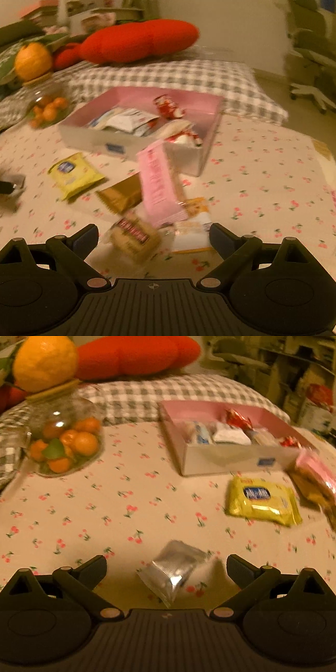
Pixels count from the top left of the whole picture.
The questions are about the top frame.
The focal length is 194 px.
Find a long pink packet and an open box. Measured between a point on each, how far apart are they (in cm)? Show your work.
Long pink packet: pixel (159, 184), depth ≈ 19.3 cm
Open box: pixel (128, 144), depth ≈ 26.1 cm
Difference across the image ≈ 6.7 cm
Depth difference = 26.1 - 19.3 = 6.8 cm
Straight-line distance = √(difference across the image² + depth difference²) = √(6.7² + 6.8²) = 9.5 cm
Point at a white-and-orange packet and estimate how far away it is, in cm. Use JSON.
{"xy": [193, 234], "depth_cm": 17.7}
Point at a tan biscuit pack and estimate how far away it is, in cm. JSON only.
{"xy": [134, 239], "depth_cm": 17.1}
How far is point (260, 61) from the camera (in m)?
1.588
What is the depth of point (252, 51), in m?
1.553
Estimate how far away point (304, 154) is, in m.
0.273
